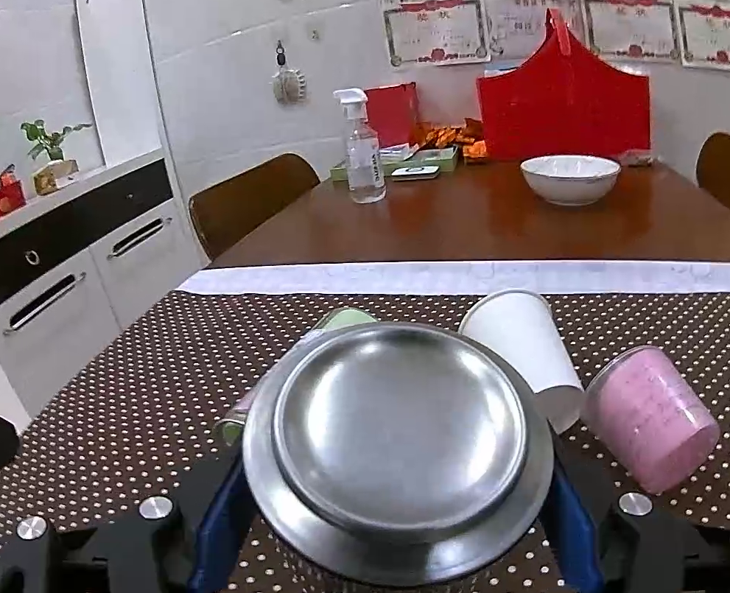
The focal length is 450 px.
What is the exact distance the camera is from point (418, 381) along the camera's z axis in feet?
0.315

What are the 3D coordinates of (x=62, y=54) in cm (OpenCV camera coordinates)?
(-116.6, -91.1, 126.3)

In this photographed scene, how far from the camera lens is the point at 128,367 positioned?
435 mm

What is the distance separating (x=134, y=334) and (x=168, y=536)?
49.3cm

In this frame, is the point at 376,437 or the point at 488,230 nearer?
the point at 376,437

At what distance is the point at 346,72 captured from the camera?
1193 millimetres

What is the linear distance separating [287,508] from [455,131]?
1159 mm

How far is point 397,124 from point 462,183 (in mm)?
343

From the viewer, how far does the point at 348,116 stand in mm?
786

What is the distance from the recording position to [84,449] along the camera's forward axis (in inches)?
12.63

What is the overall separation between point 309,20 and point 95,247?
0.912 m

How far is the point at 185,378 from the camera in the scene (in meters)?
0.404

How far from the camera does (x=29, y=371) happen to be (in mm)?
946

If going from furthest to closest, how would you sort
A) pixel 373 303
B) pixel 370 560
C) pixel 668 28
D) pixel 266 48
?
pixel 266 48
pixel 668 28
pixel 373 303
pixel 370 560

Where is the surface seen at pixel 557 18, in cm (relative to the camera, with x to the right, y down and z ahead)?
(42.3, -63.2, 81.8)

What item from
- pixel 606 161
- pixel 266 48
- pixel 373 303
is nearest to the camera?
pixel 373 303

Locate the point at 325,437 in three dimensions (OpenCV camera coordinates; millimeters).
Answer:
(-8, 27, 86)

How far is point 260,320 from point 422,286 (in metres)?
0.178

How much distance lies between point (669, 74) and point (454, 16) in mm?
614

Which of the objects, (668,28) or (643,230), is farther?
(668,28)

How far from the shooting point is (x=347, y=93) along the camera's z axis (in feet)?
2.543

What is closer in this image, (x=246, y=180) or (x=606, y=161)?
(x=606, y=161)

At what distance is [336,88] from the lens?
1224mm
